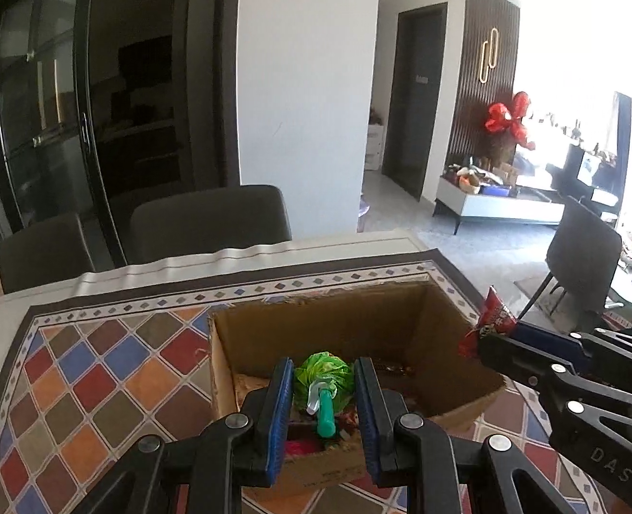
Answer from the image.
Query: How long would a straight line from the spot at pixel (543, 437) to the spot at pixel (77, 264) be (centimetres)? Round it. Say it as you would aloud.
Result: one hundred five centimetres
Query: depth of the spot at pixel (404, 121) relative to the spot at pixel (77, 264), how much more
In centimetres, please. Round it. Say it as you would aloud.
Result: two hundred fifty centimetres
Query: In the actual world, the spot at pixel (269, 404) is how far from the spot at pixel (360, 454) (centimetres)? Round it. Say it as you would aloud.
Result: thirteen centimetres
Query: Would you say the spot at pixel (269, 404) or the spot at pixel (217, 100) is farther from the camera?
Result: the spot at pixel (217, 100)
